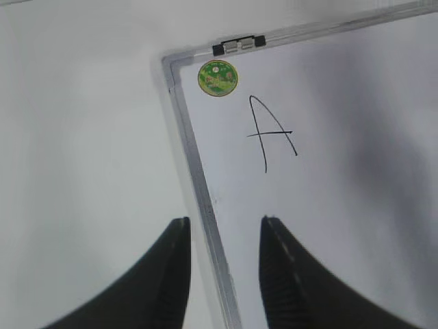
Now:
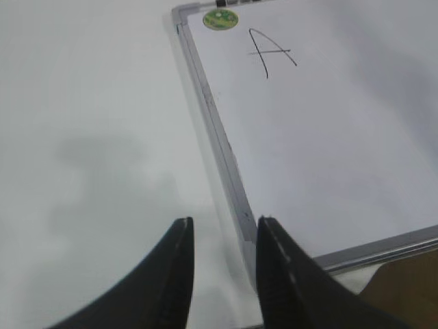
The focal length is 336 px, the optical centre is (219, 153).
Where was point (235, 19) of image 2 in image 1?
[234, 78]
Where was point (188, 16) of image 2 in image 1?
[181, 71]
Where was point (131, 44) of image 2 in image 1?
[116, 111]
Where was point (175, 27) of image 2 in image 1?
[166, 86]
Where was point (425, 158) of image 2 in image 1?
[403, 278]
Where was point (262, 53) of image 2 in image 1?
[262, 134]
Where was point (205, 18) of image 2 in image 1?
[200, 75]
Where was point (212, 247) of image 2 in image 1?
out of view
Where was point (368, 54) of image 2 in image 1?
[372, 141]
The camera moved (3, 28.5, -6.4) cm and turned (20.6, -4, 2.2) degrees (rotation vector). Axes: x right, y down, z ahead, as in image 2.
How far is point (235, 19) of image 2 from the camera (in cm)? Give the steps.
Same point in image 1: (234, 78)
Lens distortion: small
Without the rotation = (234, 78) rotated by (-20.6, 4, -2.2) degrees = (257, 199)
Parallax in y = 199 − 19 = 180 px
Pixels from centre = 199 − 153 = 46 px
Depth = (focal length × move down − pixels from centre × move ahead) ÷ parallax = (336 × 28.5 − 46 × (-6.4)) ÷ 180 = (9576 − (-294.4)) ÷ 180 = 9870.4 ÷ 180 = 54.8 cm
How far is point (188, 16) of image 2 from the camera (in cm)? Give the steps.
Same point in image 1: (181, 71)
Lens distortion: small
Without the rotation = (181, 71) rotated by (-20.6, 4, -2.2) degrees = (205, 195)
Parallax in y = 195 − 16 = 179 px
Pixels from centre = 195 − 153 = 42 px
Depth = (focal length × move down − pixels from centre × move ahead) ÷ parallax = (336 × 28.5 − 42 × (-6.4)) ÷ 179 = (9576 − (-268.8)) ÷ 179 = 9844.8 ÷ 179 = 55.0 cm
